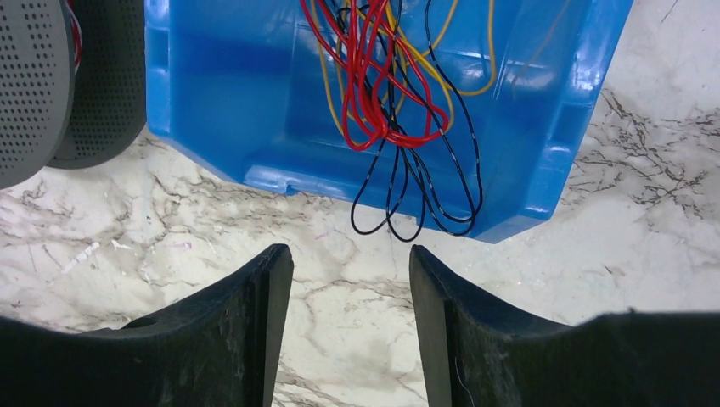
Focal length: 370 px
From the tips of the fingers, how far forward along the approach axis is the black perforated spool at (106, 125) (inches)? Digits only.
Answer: 5.4
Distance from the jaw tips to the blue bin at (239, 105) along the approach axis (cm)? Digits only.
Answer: 7.3
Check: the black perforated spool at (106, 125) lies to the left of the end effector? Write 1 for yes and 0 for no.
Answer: 1
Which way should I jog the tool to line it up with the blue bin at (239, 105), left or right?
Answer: left
